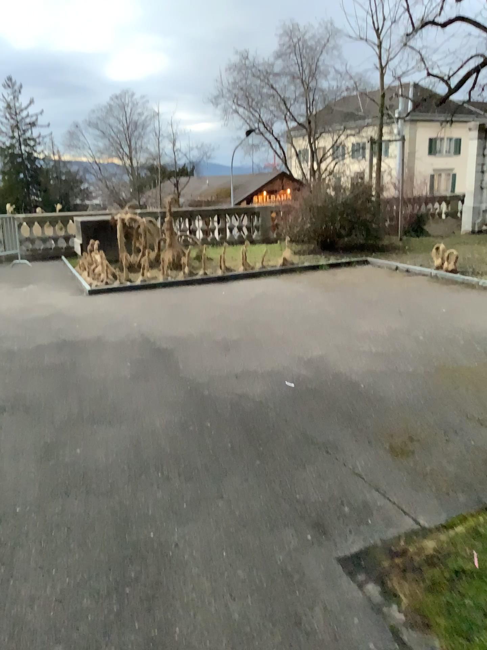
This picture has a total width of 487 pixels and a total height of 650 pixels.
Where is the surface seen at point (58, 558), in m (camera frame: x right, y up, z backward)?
(-0.76, -0.99, -2.23)

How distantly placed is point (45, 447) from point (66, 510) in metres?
0.75

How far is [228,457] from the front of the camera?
3.05 meters

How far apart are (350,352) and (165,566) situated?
3084mm

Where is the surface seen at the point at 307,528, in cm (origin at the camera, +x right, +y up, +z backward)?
(29, -94, -241)

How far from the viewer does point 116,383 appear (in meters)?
4.26

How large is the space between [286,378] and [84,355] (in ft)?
6.41

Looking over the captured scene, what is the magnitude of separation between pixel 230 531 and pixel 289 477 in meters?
0.53

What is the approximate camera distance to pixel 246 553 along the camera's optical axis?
2.24m

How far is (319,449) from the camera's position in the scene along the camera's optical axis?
3107mm

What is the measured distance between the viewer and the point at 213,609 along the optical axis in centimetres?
194

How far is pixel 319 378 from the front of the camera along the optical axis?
14.0 feet

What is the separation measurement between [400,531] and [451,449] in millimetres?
852

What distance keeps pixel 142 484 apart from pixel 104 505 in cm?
23

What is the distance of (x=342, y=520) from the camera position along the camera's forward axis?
96.7 inches

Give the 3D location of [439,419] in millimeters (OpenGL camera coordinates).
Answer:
(1251, -644, -3439)

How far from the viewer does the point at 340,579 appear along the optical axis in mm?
2098

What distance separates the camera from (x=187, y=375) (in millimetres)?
4418
